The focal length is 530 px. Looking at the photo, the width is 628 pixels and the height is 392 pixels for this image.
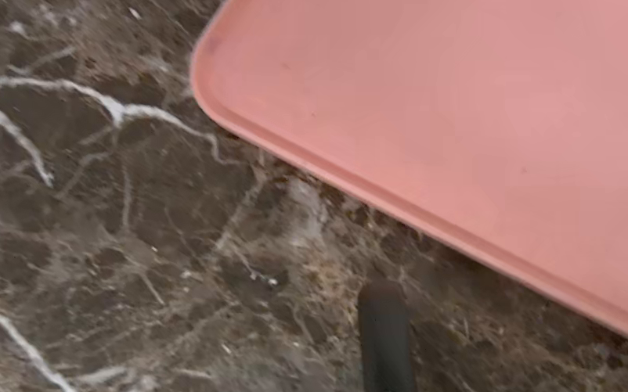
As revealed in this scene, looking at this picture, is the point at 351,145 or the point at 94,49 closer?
the point at 351,145

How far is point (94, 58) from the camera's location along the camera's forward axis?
0.30 metres

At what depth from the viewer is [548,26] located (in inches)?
9.54

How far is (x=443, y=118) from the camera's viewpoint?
236 millimetres

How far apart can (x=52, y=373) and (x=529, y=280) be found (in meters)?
0.20

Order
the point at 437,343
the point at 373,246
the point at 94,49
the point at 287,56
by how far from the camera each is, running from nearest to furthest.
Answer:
the point at 437,343 → the point at 373,246 → the point at 287,56 → the point at 94,49

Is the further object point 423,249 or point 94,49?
point 94,49

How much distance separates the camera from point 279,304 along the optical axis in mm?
221

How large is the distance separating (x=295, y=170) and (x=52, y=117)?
0.442 feet

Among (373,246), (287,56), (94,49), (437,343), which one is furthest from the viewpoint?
(94,49)

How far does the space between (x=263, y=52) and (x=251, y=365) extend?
142 millimetres

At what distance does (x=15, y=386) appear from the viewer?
232 mm

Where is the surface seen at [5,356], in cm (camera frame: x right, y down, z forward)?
(-13.5, 6.8, 23.9)

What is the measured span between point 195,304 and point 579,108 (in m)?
0.18

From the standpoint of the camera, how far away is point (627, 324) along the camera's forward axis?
0.600 ft

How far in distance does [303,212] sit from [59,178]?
0.413ft

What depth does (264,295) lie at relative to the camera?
224mm

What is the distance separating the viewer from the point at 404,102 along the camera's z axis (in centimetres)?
24.3

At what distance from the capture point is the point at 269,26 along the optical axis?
0.903 feet

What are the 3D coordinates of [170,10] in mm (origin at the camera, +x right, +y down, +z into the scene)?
(-75, -91, 298)

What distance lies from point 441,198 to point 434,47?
0.237ft

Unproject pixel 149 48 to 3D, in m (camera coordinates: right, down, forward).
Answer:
(-0.084, -0.070, 0.291)
